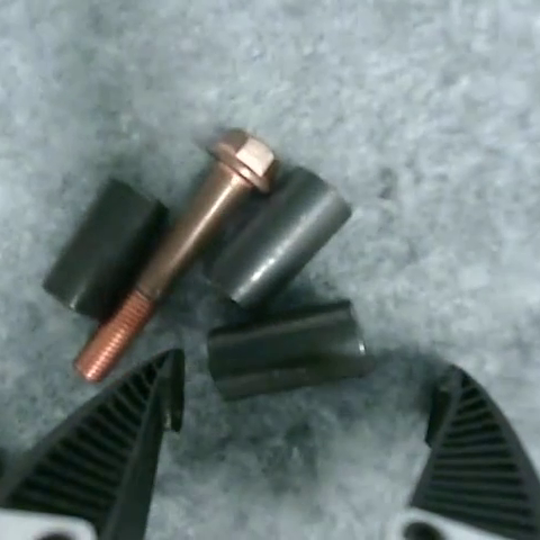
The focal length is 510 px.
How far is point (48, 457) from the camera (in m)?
0.088
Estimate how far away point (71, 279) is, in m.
0.125
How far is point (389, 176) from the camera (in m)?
0.122
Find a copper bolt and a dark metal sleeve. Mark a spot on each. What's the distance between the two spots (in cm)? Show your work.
Copper bolt: pixel (245, 163), depth: about 11.8 cm
Dark metal sleeve: pixel (309, 345), depth: about 10.9 cm
Offset across the image: about 4.3 cm
Depth offset = 11.8 - 10.9 = 0.9 cm
Total distance = sqrt(offset across the image^2 + depth offset^2) = sqrt(4.3^2 + 0.9^2) = 4.4 cm
